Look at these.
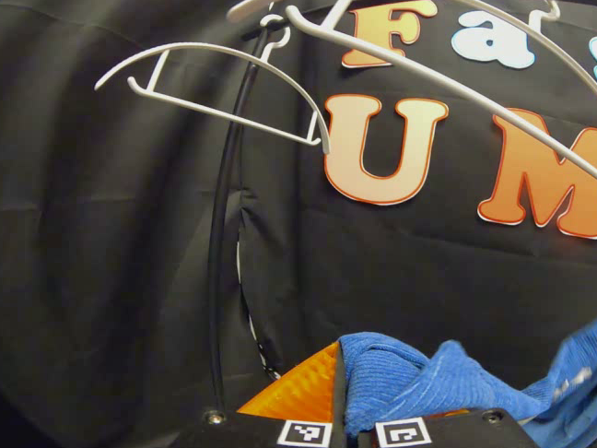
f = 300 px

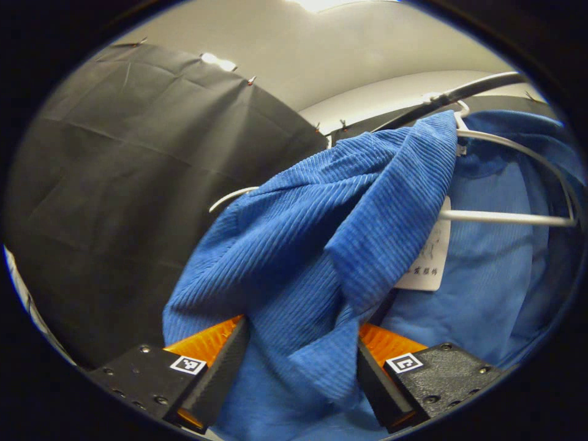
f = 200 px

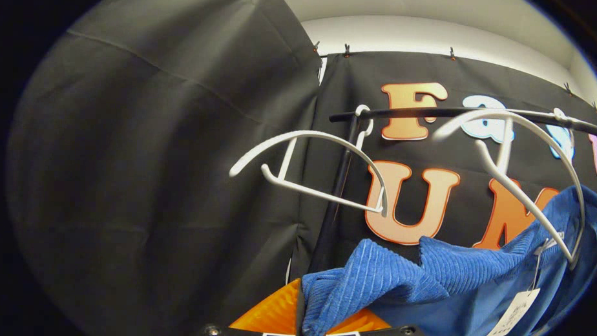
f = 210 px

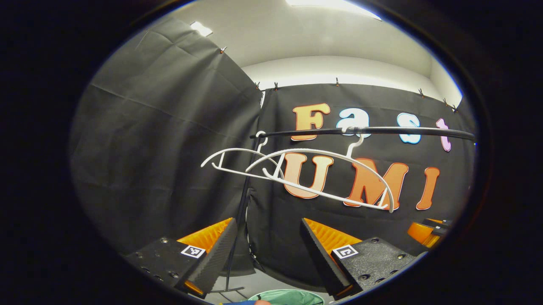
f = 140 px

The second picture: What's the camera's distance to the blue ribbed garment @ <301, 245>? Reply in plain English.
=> The image puts the blue ribbed garment @ <301, 245> at a depth of 10.8 cm.
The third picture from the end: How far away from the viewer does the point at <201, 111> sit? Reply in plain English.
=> The camera depth at the point at <201, 111> is 58.0 cm.
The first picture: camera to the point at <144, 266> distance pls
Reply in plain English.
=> The range from the camera to the point at <144, 266> is 61.9 cm.
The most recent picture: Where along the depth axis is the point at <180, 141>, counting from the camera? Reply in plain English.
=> The point at <180, 141> is at a depth of 52.7 cm.
